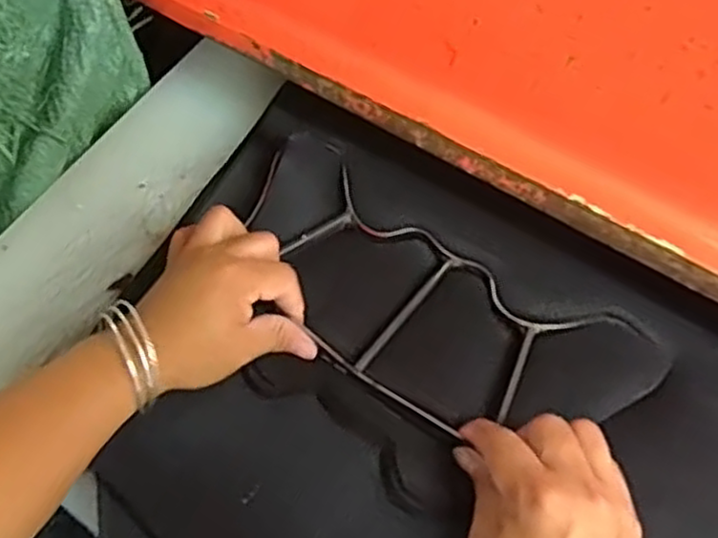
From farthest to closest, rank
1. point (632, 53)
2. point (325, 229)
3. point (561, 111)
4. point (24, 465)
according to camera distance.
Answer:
point (325, 229) > point (561, 111) > point (632, 53) > point (24, 465)

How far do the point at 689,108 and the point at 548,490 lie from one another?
20.9 centimetres

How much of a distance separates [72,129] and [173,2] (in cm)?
12.1

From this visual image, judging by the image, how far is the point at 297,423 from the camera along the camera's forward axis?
0.45m

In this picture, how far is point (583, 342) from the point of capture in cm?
48.8

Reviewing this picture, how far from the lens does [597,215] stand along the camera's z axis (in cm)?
48.1

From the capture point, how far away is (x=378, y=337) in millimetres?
476

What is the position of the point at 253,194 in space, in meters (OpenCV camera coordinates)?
(-0.075, -0.053, 0.510)

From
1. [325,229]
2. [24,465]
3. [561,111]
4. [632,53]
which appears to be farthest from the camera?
[325,229]

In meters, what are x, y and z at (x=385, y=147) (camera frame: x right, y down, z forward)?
(0.017, -0.093, 0.565)

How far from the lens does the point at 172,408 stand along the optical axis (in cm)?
42.8

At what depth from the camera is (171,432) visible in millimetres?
425

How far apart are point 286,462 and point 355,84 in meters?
0.25

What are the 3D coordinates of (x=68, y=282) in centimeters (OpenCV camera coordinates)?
(-20.6, 1.0, 49.6)

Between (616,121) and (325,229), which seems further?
(325,229)

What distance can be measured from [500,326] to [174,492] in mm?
229

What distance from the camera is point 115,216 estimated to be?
519 mm

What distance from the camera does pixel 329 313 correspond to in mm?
494

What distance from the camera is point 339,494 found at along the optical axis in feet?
1.43

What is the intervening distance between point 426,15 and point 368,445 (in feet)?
0.85

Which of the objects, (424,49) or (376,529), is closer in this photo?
(376,529)

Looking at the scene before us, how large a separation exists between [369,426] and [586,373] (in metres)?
0.14

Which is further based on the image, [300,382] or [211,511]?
[300,382]
